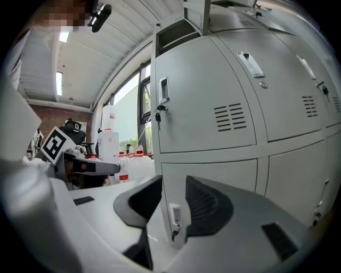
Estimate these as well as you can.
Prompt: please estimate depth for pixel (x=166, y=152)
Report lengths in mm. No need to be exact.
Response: Around 243 mm

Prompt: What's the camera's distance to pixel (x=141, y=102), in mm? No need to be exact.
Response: Around 1400 mm

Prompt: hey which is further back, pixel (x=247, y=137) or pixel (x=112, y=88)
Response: Pixel (x=112, y=88)

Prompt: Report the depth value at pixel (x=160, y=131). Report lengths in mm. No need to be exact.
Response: Around 255 mm

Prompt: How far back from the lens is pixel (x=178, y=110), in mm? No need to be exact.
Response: Around 227 mm

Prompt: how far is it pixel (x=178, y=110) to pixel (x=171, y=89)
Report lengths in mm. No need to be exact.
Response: Around 83 mm

